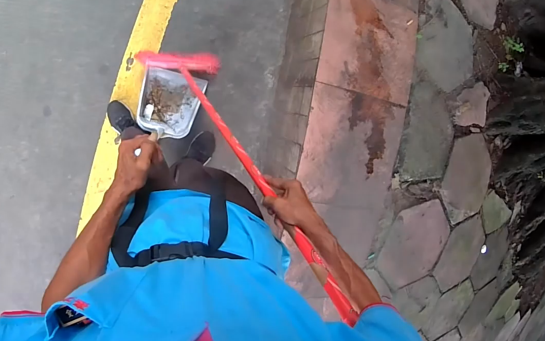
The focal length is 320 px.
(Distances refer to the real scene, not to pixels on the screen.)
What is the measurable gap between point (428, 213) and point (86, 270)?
131.0 cm

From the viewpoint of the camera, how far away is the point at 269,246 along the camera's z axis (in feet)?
1.810

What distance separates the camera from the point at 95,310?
0.745ft

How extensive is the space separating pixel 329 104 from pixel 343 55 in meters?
0.175

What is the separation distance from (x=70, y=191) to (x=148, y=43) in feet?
2.508

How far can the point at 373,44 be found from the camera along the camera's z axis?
102.8 centimetres

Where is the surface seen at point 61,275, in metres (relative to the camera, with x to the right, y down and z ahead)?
(-0.293, 0.161, 0.364)

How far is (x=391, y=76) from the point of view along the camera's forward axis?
107.9cm

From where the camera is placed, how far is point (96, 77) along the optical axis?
113.8 cm

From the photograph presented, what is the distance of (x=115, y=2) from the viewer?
1086mm

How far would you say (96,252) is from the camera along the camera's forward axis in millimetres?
413

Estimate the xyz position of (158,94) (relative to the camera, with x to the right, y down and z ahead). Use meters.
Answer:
(-0.467, -0.317, 1.229)

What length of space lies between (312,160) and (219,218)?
58.2 cm

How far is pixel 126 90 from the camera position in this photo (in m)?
1.206

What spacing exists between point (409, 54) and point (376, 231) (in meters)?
0.688

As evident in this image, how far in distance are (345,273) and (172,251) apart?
0.908 ft

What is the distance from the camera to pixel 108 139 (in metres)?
1.207

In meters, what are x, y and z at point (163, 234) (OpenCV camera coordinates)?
(-0.161, 0.099, 0.454)
